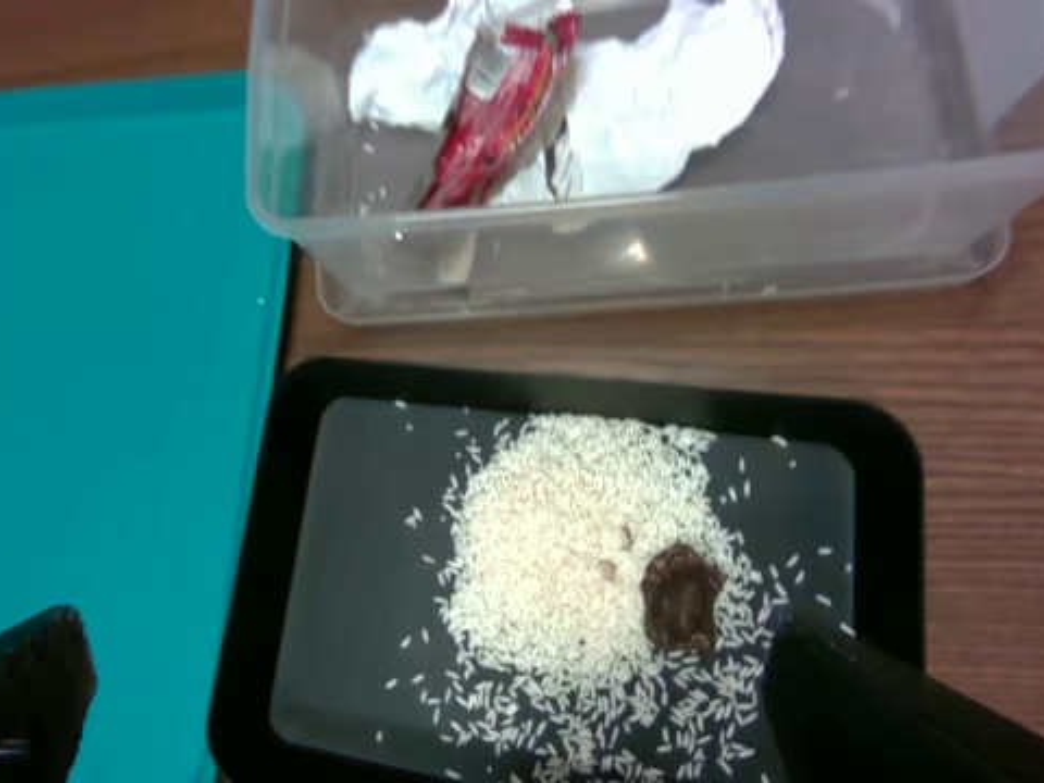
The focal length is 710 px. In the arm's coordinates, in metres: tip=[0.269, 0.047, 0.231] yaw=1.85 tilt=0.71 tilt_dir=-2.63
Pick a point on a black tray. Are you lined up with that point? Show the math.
Black tray: at (355, 468)
Spot straight below the gripper: (525, 599)
Gap right in the image ≈ -0.083 m
Gap up in the image ≈ 0.060 m
Image right, in the arm's axes = (cos(yaw), sin(yaw)) = (cos(1.85), sin(1.85)) = (-0.276, 0.961)
Image up, in the arm's axes = (-sin(yaw), cos(yaw)) = (-0.961, -0.276)
Move = gap right × image right + gap up × image up = -0.083 × (-0.276, 0.961) + 0.060 × (-0.961, -0.276) = (-0.035, -0.096) m
New position = tip + move = (0.269, 0.047) + (-0.035, -0.096) = (0.234, -0.049) m
Distance to move = √((-0.035)² + (-0.096)²) = 0.102 m
Lined up (within 0.02 m)? 0.102 ≥ 0.02, so no
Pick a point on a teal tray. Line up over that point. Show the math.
Teal tray: at (22, 455)
Spot straight below the gripper: (525, 599)
Gap right in the image ≈ -0.278 m
Gap up in the image ≈ 0.071 m
Image right, in the arm's axes = (cos(yaw), sin(yaw)) = (cos(1.85), sin(1.85)) = (-0.276, 0.961)
Image up, in the arm's axes = (-sin(yaw), cos(yaw)) = (-0.961, -0.276)
Move = gap right × image right + gap up × image up = -0.278 × (-0.276, 0.961) + 0.071 × (-0.961, -0.276) = (0.008, -0.287) m
New position = tip + move = (0.269, 0.047) + (0.008, -0.287) = (0.277, -0.240) m
Distance to move = √(0.008² + (-0.287)²) = 0.287 m
Lined up before moving (within 0.02 m)? 0.287 ≥ 0.02, so no
